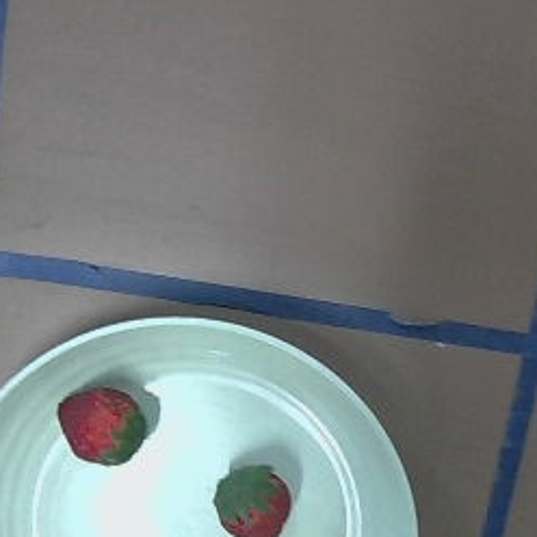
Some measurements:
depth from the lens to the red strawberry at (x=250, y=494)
42.2 centimetres, roughly.
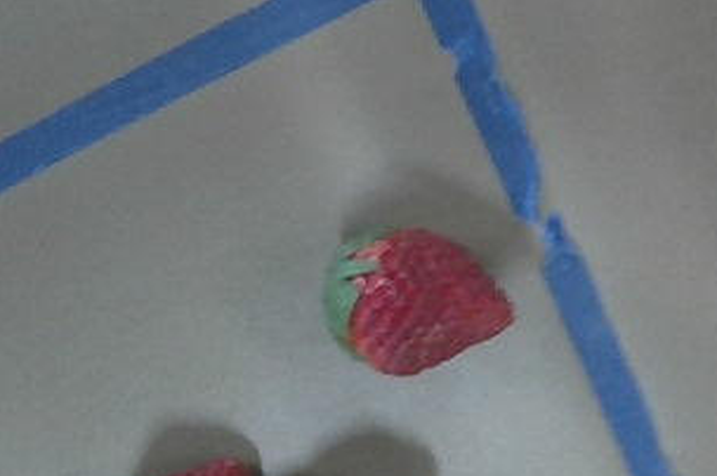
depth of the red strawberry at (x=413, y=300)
22.1 centimetres, roughly.
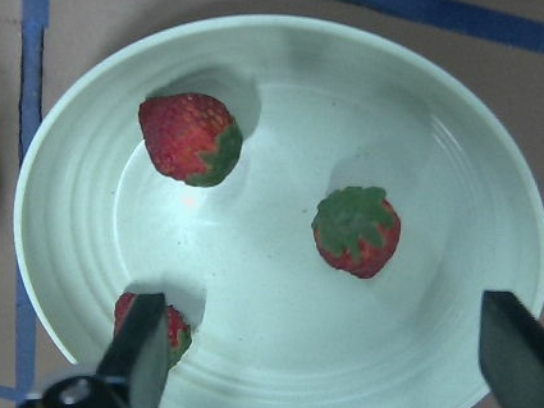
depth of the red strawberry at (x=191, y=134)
19.5 centimetres, roughly.
